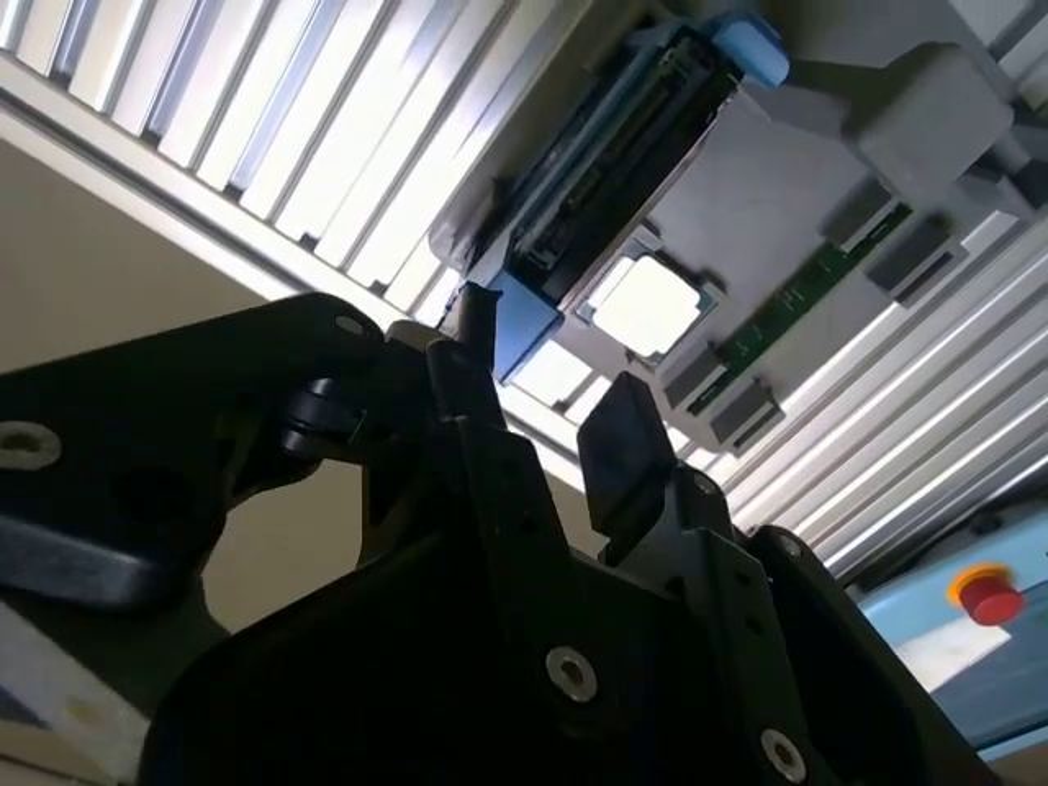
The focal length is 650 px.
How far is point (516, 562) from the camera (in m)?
0.076
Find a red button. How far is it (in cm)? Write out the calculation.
Position in the image: (991, 601)
Edge pixels: (972, 618), (1008, 583)
Size in pixels = √((1008 − 972)² + (618 − 583)²) = 50 px
Real size ≈ 2.9 cm
Depth = focal length × real size / size in pixels = 650 × 2.9 / 50 = 37.7 cm
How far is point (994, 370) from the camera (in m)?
0.350
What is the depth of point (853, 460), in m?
0.384
